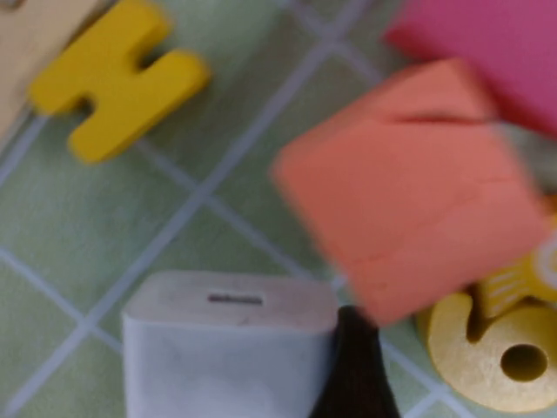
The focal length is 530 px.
<question>Now determine: the surface at x=140, y=312 or the table seen at x=104, y=217, which is farther from the camera?</question>
<answer>the table seen at x=104, y=217</answer>
<question>Hey, which is nearer the camera, the surface at x=516, y=87 or the surface at x=292, y=67?</question>
<answer>the surface at x=516, y=87</answer>
<question>The orange block seen at x=409, y=183: less than 6.4 cm from camera?</question>
<answer>no</answer>
<question>What distance separates the white block seen at x=227, y=348 from the camera, in cm?</question>
<answer>~10.1 cm</answer>
<question>What's the distance to the surface at x=232, y=81 from the camera position, in cm?</question>
<answer>~12.3 cm</answer>
<question>Looking at this photo, what's the depth of the surface at x=115, y=79, in cm?</question>
<answer>~11.0 cm</answer>
<question>please estimate depth for the surface at x=247, y=84
Use cm.</question>
<answer>~12.3 cm</answer>
